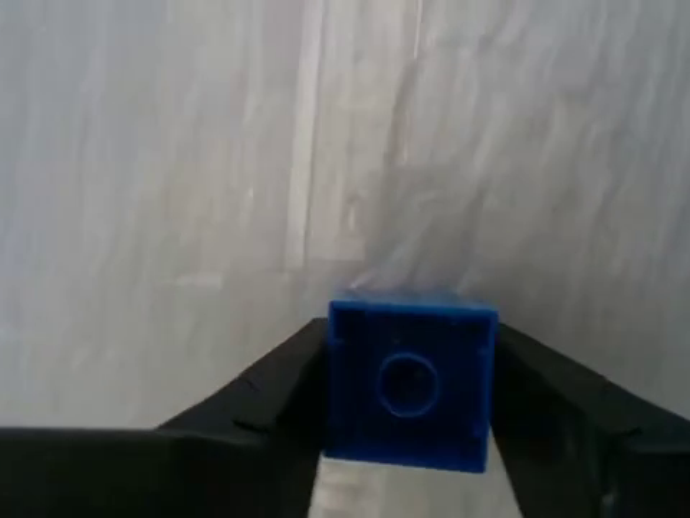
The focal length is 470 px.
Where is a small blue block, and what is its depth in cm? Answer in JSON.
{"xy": [410, 343], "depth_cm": 8.5}
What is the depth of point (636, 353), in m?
0.104
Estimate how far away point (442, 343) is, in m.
0.085
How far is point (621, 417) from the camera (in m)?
0.061
